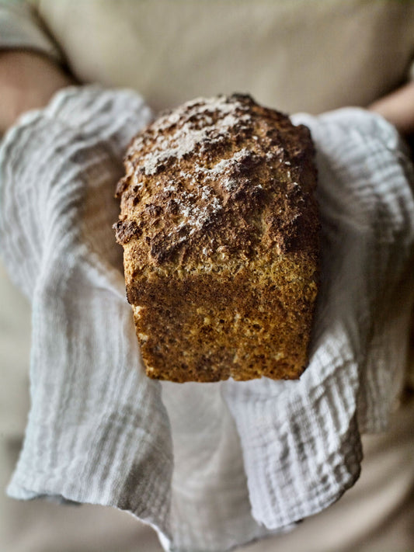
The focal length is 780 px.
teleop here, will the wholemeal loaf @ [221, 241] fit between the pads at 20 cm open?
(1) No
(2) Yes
2
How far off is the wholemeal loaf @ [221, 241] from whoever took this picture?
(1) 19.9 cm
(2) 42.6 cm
2
